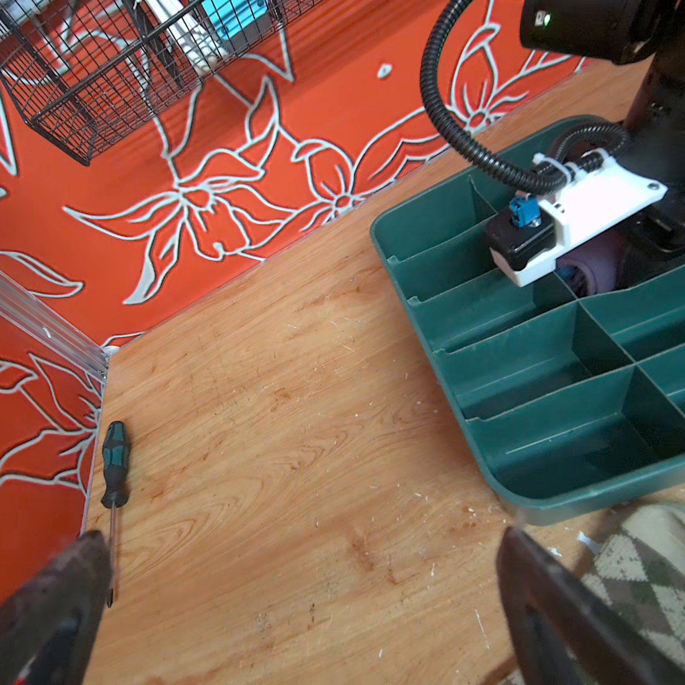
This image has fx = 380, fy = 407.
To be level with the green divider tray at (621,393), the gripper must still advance 16.3 cm.
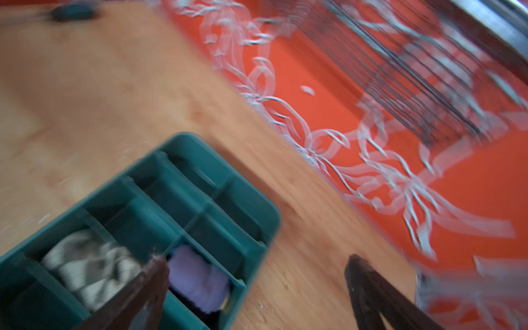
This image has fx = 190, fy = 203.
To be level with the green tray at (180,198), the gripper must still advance 22.6 cm.
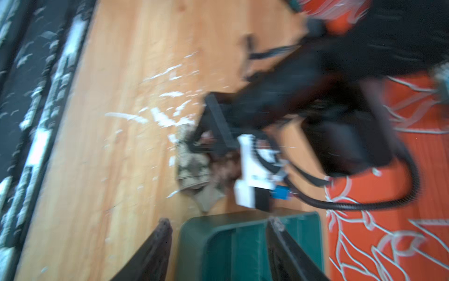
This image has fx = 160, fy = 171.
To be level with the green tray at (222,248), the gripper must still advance 10.6 cm.
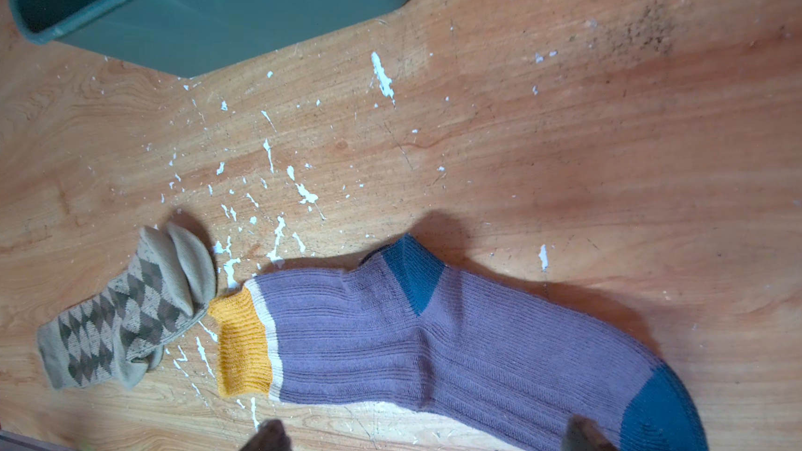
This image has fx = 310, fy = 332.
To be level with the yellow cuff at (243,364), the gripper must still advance 12.4 cm.
